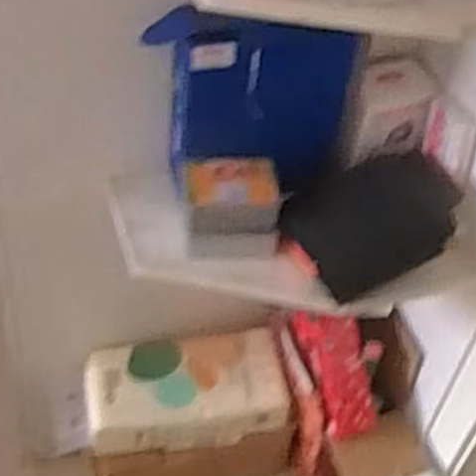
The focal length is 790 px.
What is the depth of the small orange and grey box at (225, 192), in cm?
100.8
